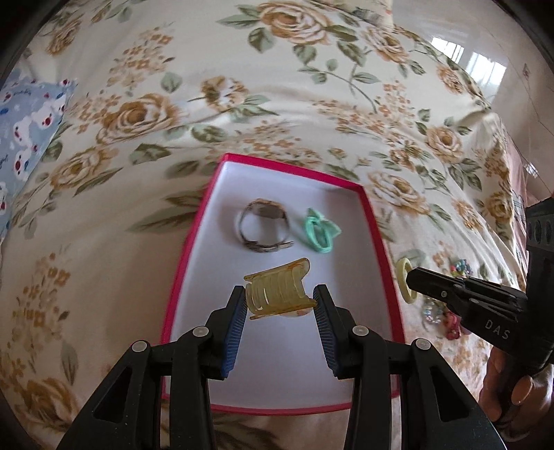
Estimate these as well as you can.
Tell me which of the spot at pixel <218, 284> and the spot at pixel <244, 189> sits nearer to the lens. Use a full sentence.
From the camera's viewpoint, the closer of the spot at pixel <218, 284> and the spot at pixel <244, 189> is the spot at pixel <218, 284>.
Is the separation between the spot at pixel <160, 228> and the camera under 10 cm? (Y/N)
N
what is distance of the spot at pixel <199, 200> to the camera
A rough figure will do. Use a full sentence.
From the viewpoint of this photo, the spot at pixel <199, 200> is 24 cm away.
